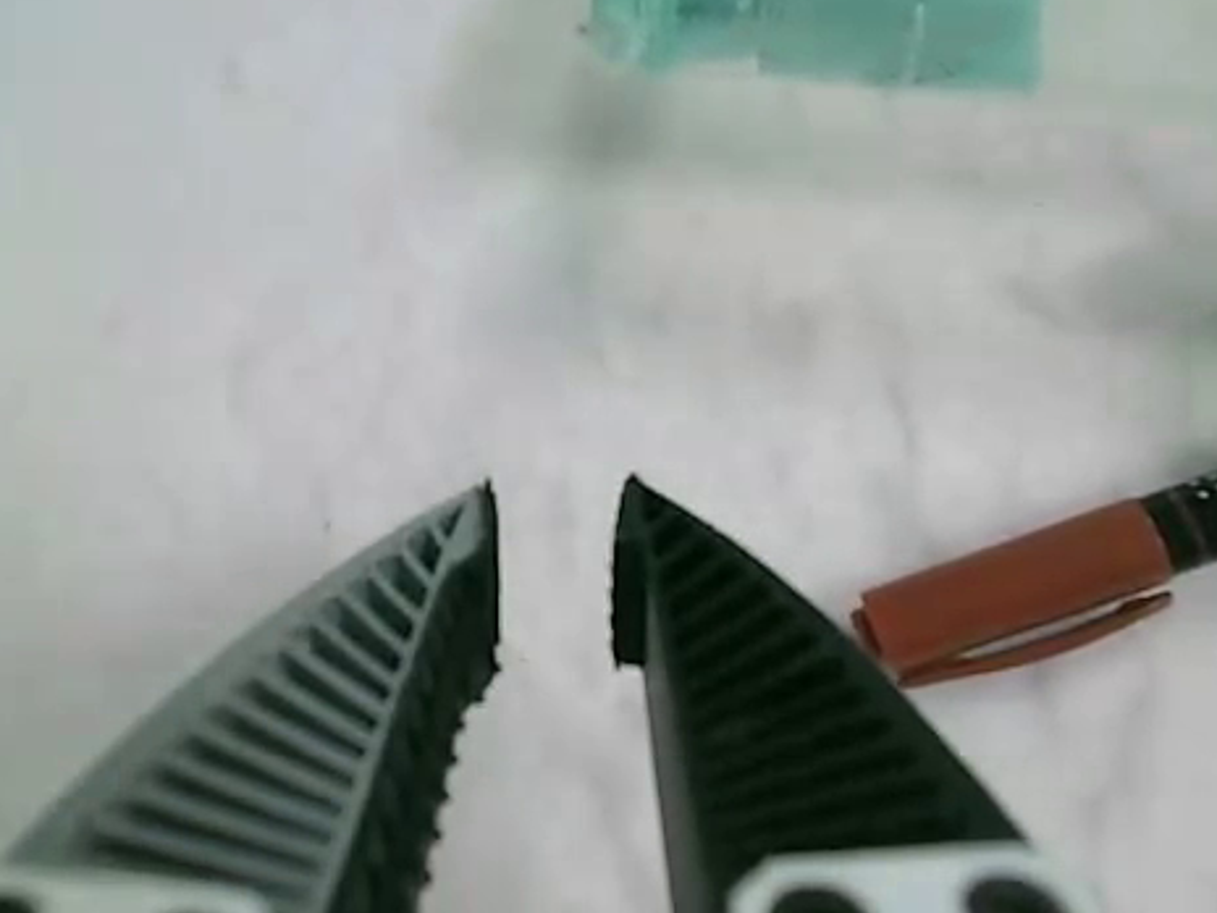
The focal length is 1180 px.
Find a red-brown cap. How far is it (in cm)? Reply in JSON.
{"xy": [1018, 602], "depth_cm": 15.4}
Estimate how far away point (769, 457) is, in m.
0.18
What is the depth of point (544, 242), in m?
0.20
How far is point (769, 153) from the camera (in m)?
0.20
